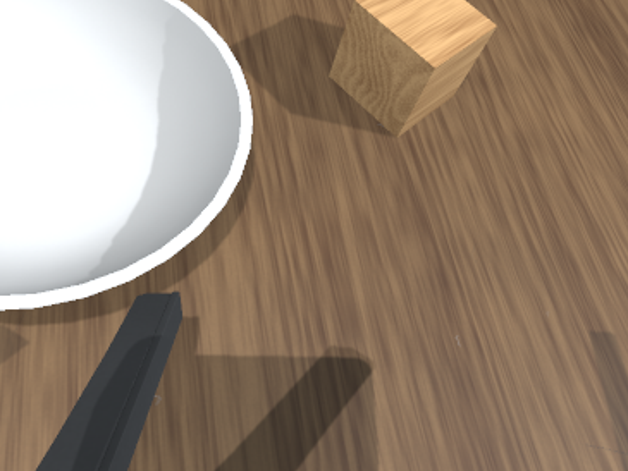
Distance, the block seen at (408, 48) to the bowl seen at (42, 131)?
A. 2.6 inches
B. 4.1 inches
B.
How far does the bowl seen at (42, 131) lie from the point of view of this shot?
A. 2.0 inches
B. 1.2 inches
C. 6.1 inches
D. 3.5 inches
C.
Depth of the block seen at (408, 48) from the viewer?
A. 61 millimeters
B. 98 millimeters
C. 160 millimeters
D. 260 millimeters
C.
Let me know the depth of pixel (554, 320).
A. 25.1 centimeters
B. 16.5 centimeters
B.
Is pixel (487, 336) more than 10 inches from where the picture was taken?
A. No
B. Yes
A.
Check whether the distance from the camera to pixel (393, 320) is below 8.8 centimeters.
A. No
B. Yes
A.
